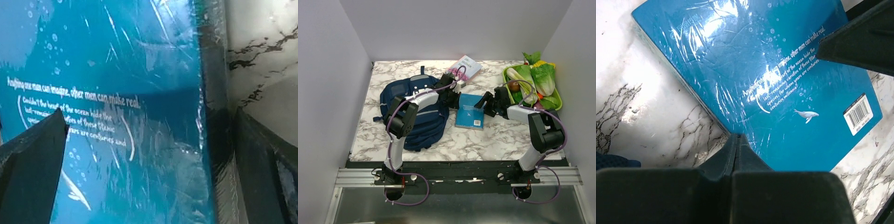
1. From the viewpoint of this shot, is the book located at (105, 33) under 90 millimetres away? (yes/no)
No
2. What is the depth value of the point at (220, 112)? Roughly is fine.
~135 millimetres
3. Estimate the distance from the camera to the point at (108, 163). Roughly is fine.
~169 millimetres
